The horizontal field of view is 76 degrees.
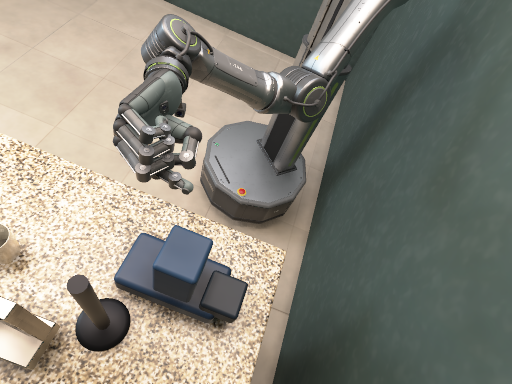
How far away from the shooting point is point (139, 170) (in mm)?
402

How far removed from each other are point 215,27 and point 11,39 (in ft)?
4.83

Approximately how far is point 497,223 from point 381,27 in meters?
2.16

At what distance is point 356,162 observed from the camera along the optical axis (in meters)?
1.62

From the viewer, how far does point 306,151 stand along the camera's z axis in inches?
91.01

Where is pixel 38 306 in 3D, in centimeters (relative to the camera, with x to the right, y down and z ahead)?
(-42.6, 22.4, 64.2)

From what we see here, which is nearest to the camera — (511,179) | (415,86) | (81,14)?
(511,179)

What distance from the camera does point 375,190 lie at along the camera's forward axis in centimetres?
124.9

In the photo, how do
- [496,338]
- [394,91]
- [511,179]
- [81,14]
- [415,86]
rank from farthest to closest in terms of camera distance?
[81,14], [394,91], [415,86], [511,179], [496,338]

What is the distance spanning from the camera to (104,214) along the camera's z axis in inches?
30.41

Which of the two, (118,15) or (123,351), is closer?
(123,351)

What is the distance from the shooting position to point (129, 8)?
2633 mm

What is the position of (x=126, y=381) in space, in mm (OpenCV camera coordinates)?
(-243, 356, 616)

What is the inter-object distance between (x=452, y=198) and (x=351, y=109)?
1538mm

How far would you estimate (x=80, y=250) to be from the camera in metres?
0.72

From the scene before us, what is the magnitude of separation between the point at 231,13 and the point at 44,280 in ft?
8.70

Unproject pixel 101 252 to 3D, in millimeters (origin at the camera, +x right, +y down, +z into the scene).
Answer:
(-342, 134, 726)

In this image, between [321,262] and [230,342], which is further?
[321,262]

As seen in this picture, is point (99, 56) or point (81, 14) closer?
point (99, 56)

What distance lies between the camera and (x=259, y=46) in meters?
2.82

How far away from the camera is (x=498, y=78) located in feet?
2.62

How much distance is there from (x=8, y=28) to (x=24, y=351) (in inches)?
97.11

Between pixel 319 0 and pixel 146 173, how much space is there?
2553 millimetres
